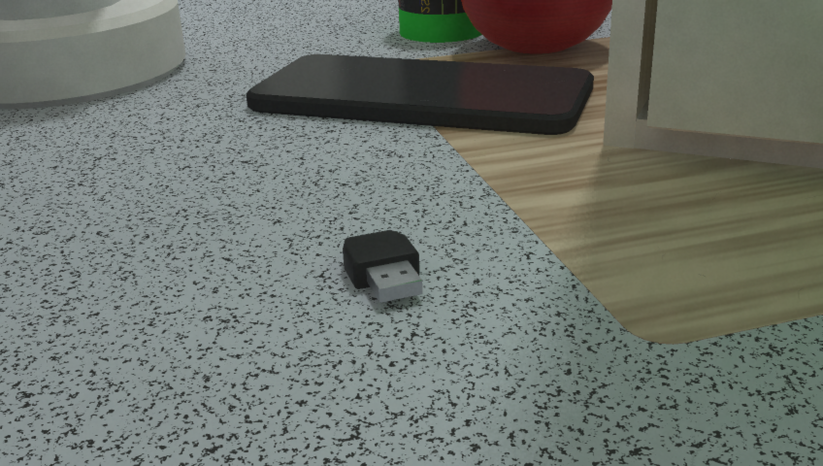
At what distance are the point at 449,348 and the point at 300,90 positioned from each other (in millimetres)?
195

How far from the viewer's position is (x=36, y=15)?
0.400m

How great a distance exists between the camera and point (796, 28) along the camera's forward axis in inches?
10.85

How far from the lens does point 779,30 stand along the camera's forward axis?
0.911ft

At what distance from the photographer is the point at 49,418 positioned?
194 millimetres

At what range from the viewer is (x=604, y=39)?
1.534 feet

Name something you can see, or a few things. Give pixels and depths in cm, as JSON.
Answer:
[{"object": "phone", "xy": [428, 93], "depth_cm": 36.7}]

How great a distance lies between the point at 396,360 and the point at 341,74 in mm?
216

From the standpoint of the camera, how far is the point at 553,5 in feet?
1.328

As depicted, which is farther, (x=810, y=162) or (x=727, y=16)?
(x=810, y=162)

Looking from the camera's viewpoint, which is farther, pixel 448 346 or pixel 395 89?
pixel 395 89

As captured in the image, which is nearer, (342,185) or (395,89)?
(342,185)

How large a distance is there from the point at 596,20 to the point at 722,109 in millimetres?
141

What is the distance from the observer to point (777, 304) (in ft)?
0.738

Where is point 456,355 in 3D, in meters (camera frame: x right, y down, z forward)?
(0.011, 0.029, 0.210)

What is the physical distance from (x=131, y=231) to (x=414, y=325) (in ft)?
0.353

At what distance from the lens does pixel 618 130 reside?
0.324m

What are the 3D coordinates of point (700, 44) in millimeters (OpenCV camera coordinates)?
(95, -62, 289)
